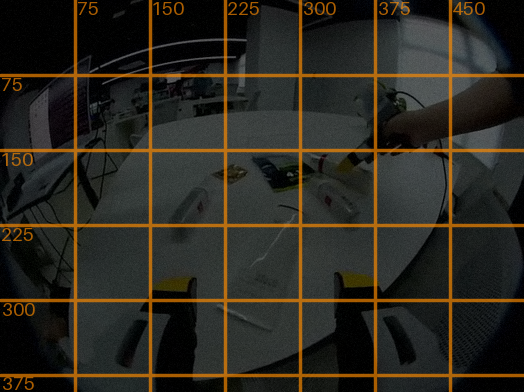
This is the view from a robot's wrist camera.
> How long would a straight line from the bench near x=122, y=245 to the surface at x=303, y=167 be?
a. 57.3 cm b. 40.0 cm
b.
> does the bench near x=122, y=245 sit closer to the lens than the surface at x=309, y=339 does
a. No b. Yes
a.
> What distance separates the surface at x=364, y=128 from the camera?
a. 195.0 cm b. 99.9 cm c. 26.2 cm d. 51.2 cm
b.
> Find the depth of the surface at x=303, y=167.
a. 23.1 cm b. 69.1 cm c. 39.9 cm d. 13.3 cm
c.
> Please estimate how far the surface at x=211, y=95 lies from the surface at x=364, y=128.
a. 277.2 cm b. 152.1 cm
a.
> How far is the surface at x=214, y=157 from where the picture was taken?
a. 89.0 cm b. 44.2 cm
b.
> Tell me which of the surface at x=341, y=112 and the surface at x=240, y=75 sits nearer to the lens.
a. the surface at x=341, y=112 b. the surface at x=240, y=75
a.
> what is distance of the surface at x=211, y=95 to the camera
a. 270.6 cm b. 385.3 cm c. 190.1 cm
a.
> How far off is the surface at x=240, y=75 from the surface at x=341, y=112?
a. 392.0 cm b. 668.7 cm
a.
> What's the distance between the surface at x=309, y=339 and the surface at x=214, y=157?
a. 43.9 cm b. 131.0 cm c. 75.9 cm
a.
